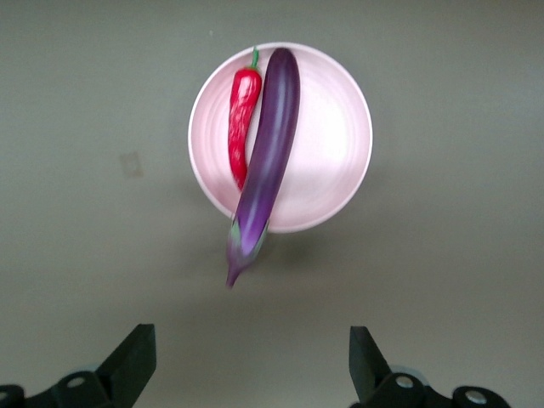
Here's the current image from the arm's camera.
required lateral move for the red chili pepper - Left.
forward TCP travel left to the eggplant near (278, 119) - 18 cm.
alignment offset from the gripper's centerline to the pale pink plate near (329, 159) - Right: 7 cm / up: 10 cm.
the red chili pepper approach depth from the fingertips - 19 cm.
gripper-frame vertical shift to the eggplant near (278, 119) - Up: 14 cm.
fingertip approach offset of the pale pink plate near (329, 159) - 22 cm.
